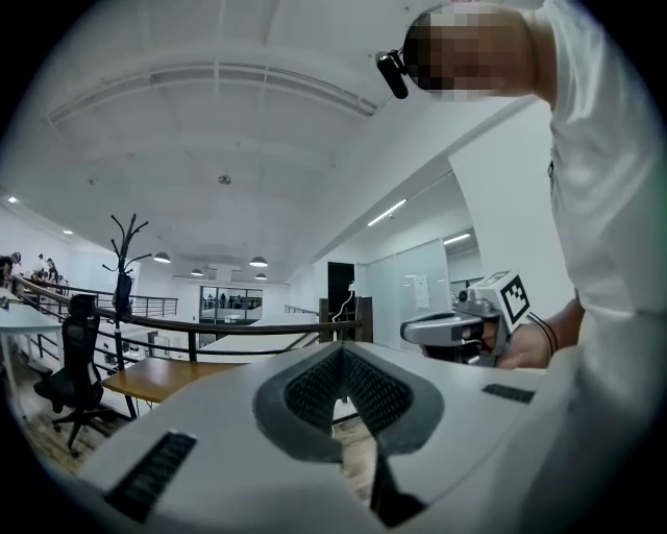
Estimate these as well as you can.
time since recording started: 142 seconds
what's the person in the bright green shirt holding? the shirt is actually white, and they're holding a grey and white handheld device with a black and white marker on it.
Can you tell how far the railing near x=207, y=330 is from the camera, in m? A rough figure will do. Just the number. 1.0
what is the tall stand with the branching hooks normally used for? it's normally used for hanging up coats, hats and bags.
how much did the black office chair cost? can't tell from the photo
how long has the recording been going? 142 seconds
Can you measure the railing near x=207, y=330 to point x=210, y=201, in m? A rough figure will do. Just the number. 3.8
